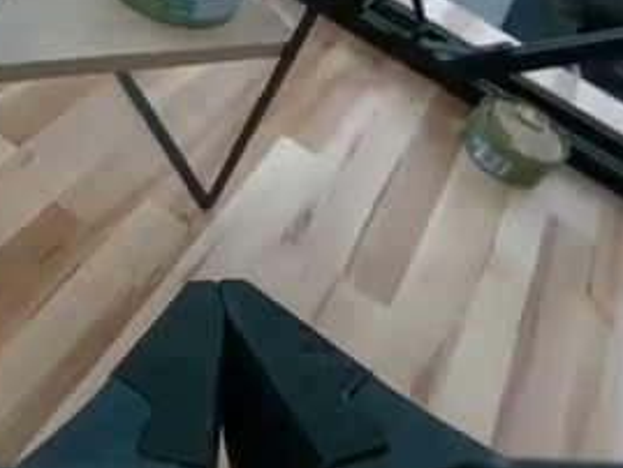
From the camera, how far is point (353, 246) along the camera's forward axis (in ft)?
1.844

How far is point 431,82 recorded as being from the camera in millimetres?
768

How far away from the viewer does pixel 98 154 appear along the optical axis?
19.86 inches

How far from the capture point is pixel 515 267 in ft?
2.078

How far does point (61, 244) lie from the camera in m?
0.443

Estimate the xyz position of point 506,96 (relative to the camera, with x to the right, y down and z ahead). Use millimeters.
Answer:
(179, -132, 756)

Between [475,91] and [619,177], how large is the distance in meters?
0.152

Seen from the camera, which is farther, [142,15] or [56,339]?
[56,339]

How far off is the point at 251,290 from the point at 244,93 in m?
0.536

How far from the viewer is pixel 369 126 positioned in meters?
0.671

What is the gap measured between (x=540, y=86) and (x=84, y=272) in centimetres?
54.6

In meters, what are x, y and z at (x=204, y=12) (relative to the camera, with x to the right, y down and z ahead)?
(-0.056, -0.115, 0.383)

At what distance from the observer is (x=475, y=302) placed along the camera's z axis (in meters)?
0.585

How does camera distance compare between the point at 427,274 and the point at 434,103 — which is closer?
the point at 427,274

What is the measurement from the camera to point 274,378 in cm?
7.6

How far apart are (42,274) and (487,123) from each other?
43.8 centimetres

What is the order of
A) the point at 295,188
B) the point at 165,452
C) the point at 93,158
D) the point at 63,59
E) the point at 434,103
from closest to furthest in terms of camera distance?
1. the point at 165,452
2. the point at 63,59
3. the point at 93,158
4. the point at 295,188
5. the point at 434,103

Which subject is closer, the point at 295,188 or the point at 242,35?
the point at 242,35

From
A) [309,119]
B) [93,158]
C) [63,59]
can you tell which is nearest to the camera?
[63,59]

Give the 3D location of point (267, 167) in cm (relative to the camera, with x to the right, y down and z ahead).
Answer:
(-3.5, -5.1, 57.6)

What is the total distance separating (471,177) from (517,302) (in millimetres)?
130

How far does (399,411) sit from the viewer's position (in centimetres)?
7.1

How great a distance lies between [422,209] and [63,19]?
358 mm
